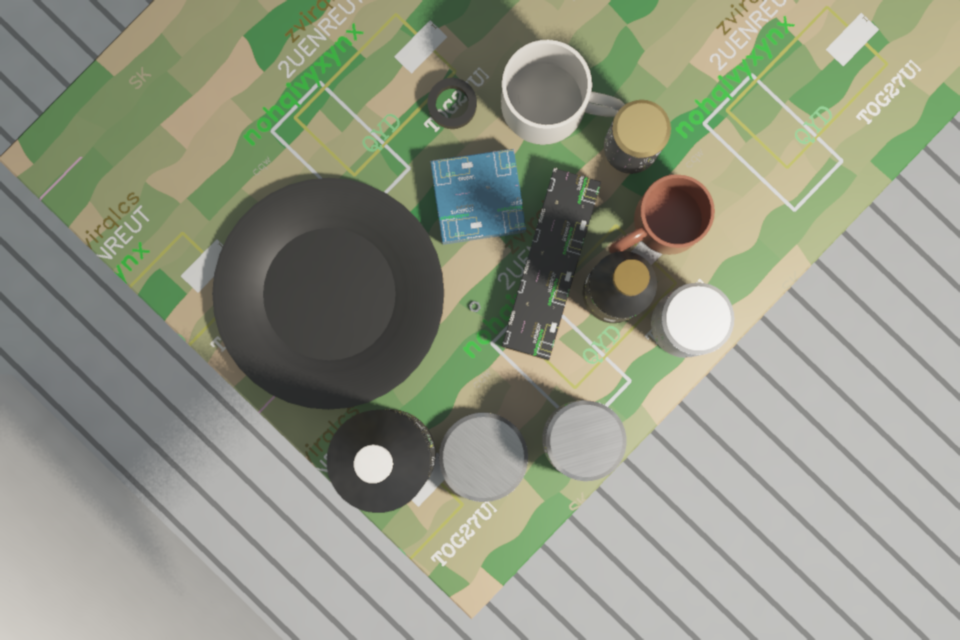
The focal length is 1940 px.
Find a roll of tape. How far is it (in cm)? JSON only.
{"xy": [452, 85], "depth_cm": 188.0}
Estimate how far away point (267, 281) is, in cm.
188.7
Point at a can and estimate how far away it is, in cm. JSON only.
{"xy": [584, 440], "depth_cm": 177.4}
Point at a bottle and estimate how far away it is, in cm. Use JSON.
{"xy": [619, 287], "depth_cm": 165.9}
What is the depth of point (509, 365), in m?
1.887
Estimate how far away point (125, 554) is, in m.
2.406
